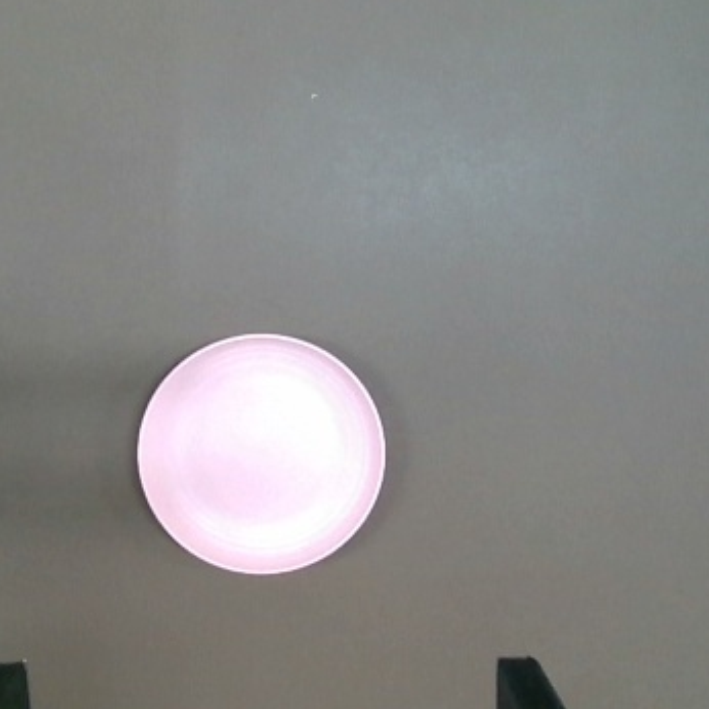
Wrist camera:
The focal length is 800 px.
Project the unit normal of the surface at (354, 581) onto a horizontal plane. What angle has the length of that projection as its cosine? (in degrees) 90
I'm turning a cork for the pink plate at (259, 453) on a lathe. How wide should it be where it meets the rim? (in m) 0.179
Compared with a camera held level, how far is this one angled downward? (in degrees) 82
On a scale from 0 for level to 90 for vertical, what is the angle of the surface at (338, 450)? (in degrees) 8
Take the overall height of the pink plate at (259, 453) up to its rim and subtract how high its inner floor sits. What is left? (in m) 0.012
